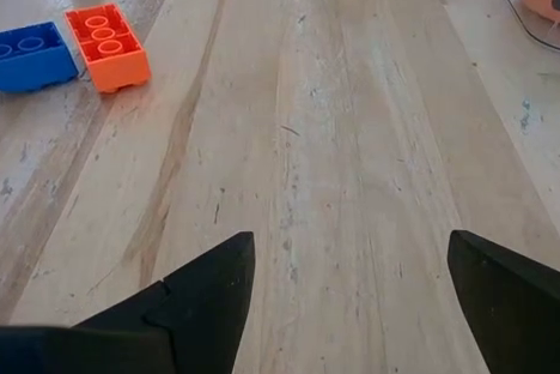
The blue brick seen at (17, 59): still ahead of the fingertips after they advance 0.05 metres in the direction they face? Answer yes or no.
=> Yes
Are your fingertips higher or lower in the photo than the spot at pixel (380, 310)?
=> The fingertips are higher in the photo.
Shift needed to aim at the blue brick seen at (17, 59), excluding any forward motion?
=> Slide 0.17 metres left and 0.04 metres up.
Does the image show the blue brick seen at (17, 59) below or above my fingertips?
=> In the image, the blue brick seen at (17, 59) is above the fingertips.
